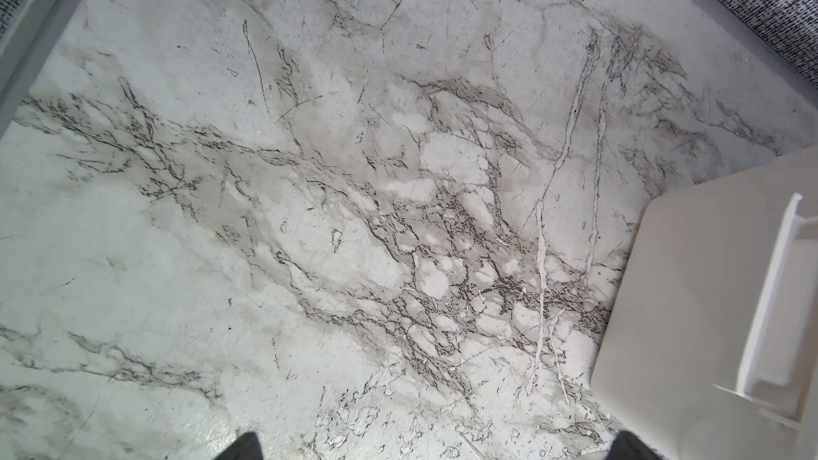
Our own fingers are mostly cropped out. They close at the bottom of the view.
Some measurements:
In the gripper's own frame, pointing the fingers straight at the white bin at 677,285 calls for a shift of 18.1 centimetres right and 4.6 centimetres down.
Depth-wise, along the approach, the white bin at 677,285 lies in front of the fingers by 15.6 centimetres.
